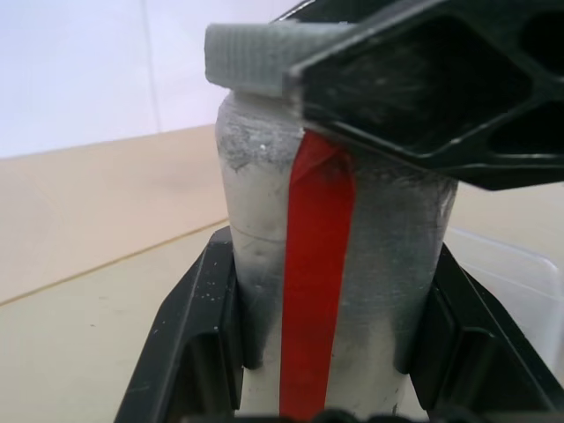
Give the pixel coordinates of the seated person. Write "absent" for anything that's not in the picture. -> absent
Locate the silver-grey jar and estimate the distance from the camera (millimetres). Write "absent" for anything that's not in the picture. -> (387,256), 57 mm
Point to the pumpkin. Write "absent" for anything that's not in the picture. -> absent
